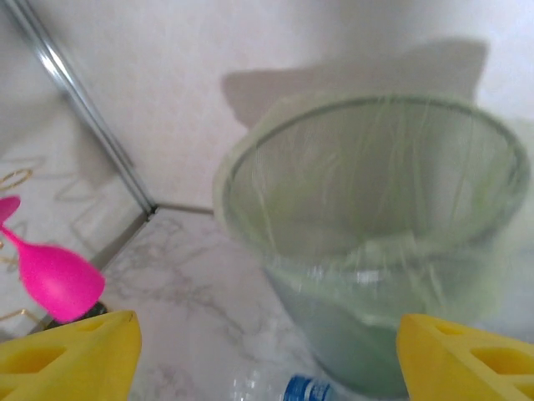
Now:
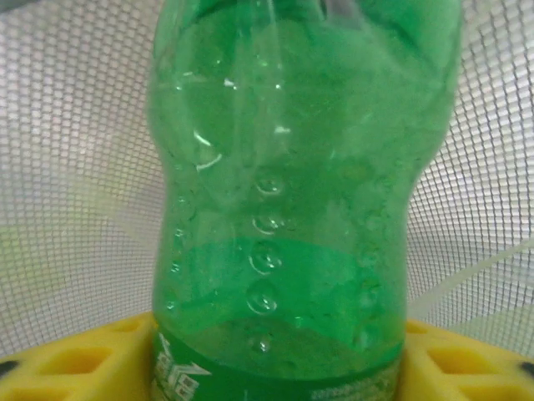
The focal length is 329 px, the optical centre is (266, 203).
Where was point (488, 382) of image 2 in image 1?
on the gripper
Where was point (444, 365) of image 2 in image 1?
on the gripper
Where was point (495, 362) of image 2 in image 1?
on the gripper
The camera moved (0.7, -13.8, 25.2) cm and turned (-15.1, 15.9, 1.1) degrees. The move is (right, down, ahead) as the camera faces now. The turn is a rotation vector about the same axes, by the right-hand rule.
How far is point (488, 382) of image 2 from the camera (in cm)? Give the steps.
Match in image 1: it moves with the camera, so can't triangulate
Estimated depth ≈ 5.8 cm
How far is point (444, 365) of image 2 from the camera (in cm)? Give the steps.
Match in image 1: it moves with the camera, so can't triangulate
Estimated depth ≈ 7.0 cm
